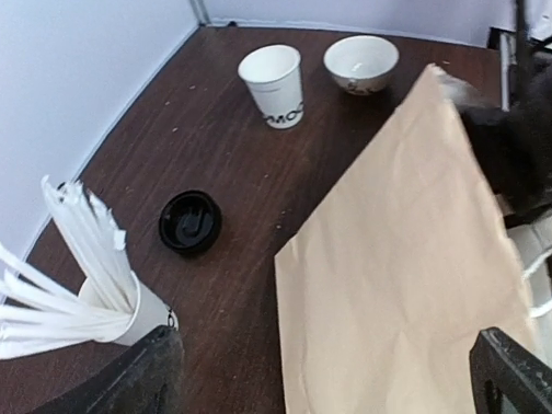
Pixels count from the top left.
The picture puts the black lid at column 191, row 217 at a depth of 19.0 in.
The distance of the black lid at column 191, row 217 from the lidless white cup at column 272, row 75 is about 9.3 in.
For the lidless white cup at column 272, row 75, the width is 3.0 in.
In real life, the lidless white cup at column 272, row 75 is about 5.0 in long.
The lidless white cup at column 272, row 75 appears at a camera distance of 21.0 in.
